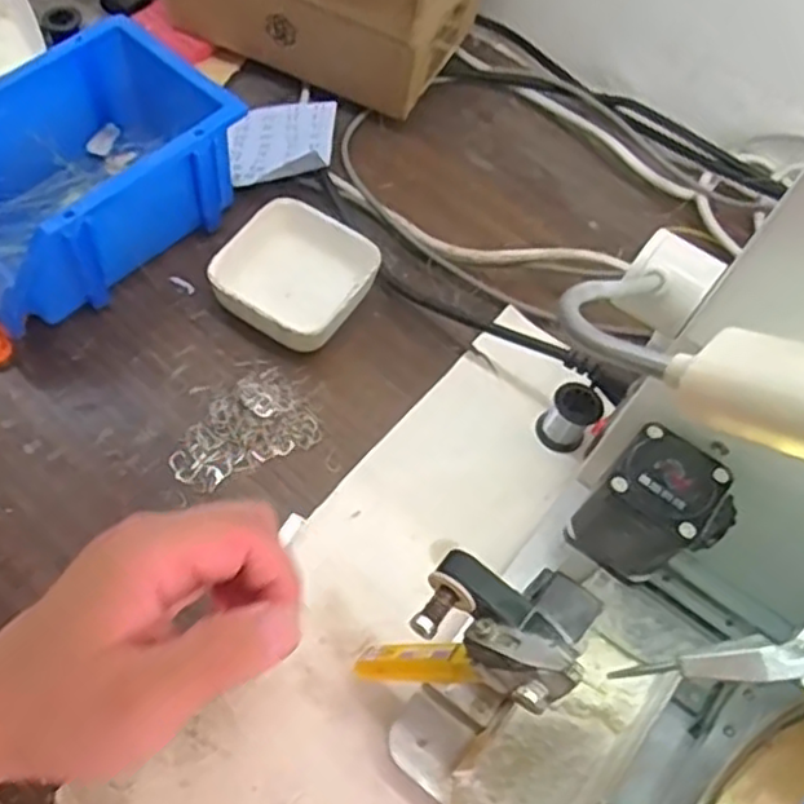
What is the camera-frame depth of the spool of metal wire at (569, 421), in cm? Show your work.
Opposite edges: (592, 386), (546, 447)
Actual size parallel to the image plane ≈ 4.2 cm
Size in pixels = sqrt((592 - 546)^2 + (447 - 386)^2) = 76 px
Focal length ≈ 830 px
Depth = focal length * actual size / size in pixels = 830 * 4.2 / 76 = 45.9 cm
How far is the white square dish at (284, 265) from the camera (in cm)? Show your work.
Opposite edges: (233, 236), (351, 314)
Actual size parallel to the image plane ≈ 8.5 cm
Size in pixels = sqrt((351 - 233)^2 + (314 - 236)^2) = 141 px
Depth = focal length * actual size / size in pixels = 830 * 8.5 / 141 = 50.0 cm
